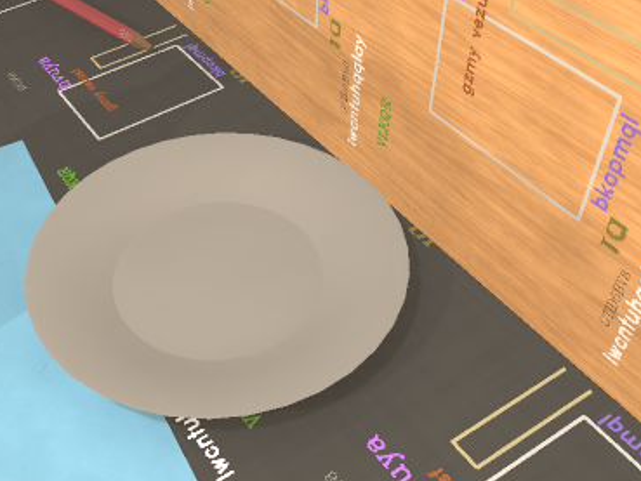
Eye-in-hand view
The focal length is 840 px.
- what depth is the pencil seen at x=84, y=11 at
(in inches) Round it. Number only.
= 22
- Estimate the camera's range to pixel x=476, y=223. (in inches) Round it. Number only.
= 26
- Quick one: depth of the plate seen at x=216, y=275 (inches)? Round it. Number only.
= 16
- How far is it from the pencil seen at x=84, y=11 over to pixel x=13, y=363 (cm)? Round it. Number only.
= 28
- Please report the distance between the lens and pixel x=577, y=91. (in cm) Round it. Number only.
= 53
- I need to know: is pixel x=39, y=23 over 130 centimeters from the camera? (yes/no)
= no
